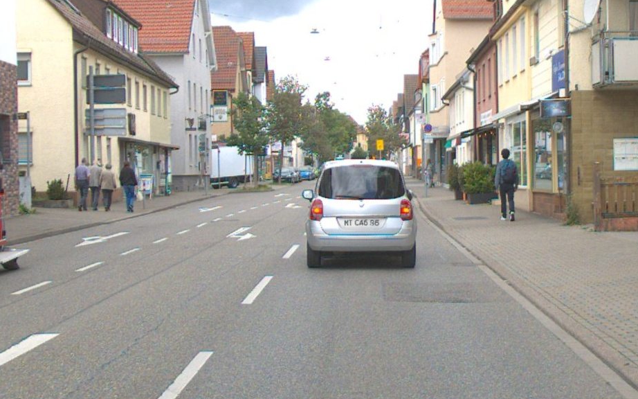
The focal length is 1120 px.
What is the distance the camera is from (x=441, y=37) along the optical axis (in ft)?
237

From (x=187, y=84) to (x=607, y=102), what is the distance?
4527 cm

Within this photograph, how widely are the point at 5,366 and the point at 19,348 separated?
965mm

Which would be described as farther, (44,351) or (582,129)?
(582,129)

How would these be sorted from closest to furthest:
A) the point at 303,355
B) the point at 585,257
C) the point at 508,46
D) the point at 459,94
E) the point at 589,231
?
the point at 303,355, the point at 585,257, the point at 589,231, the point at 508,46, the point at 459,94

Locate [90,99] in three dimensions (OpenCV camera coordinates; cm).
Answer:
(-849, -355, 4209)

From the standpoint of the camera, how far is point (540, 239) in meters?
22.2

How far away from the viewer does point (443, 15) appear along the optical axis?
67.8m

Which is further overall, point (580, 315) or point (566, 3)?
point (566, 3)

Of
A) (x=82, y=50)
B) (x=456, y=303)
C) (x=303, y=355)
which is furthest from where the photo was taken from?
(x=82, y=50)

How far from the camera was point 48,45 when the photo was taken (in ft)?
134

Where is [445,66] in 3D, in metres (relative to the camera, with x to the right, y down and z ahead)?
(7.77, -7.83, 68.37)

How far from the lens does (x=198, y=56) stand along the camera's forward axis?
72903mm

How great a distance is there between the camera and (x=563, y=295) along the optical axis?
43.3 feet

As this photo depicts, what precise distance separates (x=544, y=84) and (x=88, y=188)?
16.7 m

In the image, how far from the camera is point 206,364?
9.17 m

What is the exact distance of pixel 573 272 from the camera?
1554cm

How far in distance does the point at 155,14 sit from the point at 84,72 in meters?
28.0

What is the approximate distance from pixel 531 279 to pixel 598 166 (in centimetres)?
884

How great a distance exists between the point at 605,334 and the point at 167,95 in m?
53.7

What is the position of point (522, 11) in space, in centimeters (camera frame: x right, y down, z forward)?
(593, -521, 3209)

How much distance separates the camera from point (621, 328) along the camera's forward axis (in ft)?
34.4
